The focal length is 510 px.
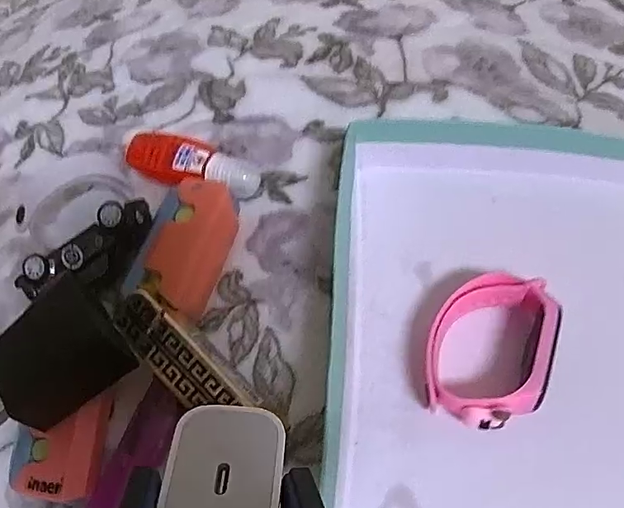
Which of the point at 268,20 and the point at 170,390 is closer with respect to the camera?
the point at 170,390

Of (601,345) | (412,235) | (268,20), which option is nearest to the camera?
(601,345)

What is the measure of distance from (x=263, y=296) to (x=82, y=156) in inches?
6.29

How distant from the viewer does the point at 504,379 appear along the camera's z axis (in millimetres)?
188

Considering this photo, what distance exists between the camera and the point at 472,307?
202mm

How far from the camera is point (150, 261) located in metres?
0.217

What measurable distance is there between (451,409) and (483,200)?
0.350 feet

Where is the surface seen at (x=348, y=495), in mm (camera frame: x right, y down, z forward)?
(16, 87, 171)

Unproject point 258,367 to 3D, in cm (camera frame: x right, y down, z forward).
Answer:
(-2.2, 4.7, 20.5)

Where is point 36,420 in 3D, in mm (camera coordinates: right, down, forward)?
(-104, 61, 165)

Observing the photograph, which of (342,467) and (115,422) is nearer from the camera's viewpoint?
(342,467)

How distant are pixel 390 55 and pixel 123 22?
8.96 inches

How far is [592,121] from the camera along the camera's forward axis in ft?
0.858

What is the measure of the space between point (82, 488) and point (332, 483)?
9.8 centimetres

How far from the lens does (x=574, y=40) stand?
1.005 feet

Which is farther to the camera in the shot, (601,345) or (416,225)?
(416,225)

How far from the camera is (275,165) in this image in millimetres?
262

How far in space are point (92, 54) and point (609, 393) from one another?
0.402 metres

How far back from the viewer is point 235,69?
0.311 meters

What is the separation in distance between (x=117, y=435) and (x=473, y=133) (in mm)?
211

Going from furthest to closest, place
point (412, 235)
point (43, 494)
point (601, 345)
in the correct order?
point (412, 235) > point (601, 345) > point (43, 494)

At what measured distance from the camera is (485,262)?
0.218 metres

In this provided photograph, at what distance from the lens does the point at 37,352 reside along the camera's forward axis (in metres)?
0.167
